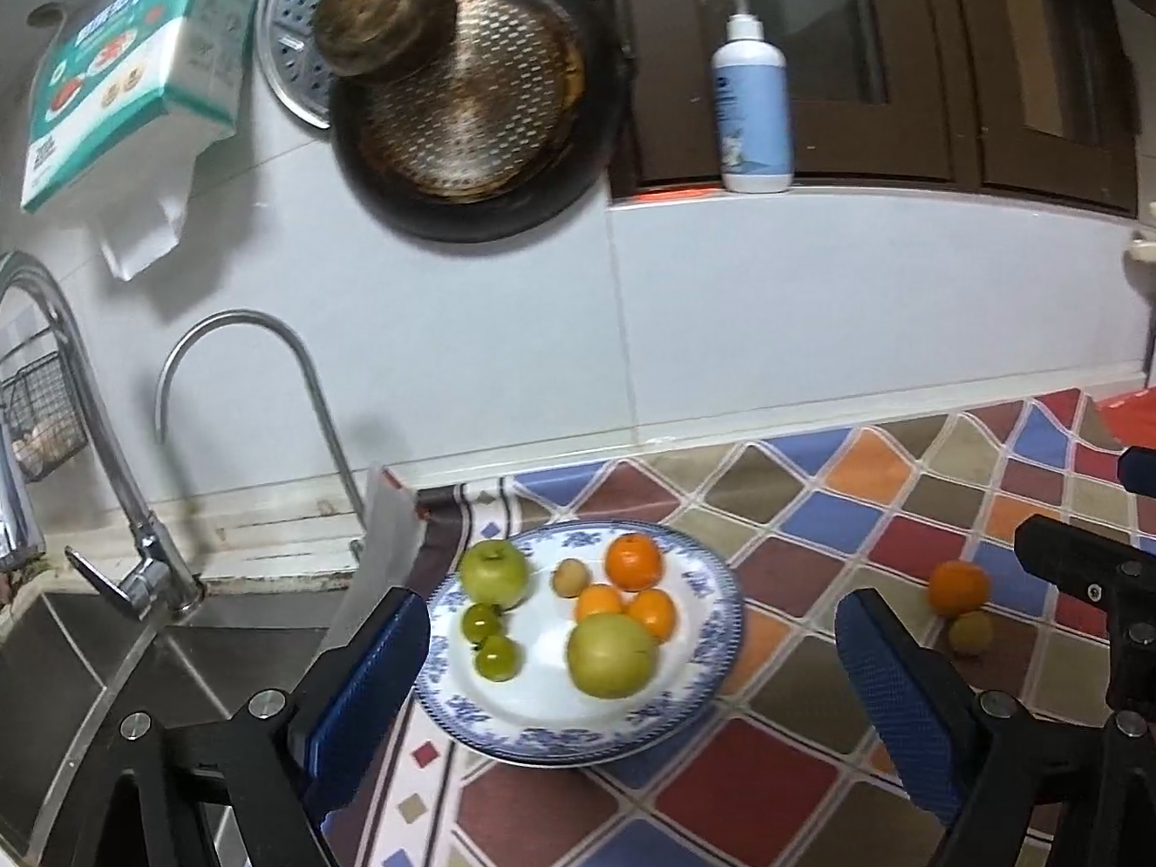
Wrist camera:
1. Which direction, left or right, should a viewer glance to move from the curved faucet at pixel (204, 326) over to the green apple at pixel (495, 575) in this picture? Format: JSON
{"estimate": "right"}
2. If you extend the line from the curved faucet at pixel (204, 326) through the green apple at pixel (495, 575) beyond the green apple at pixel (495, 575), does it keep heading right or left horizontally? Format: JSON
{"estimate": "right"}
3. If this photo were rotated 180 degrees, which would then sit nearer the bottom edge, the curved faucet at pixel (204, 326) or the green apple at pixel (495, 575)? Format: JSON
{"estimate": "the curved faucet"}
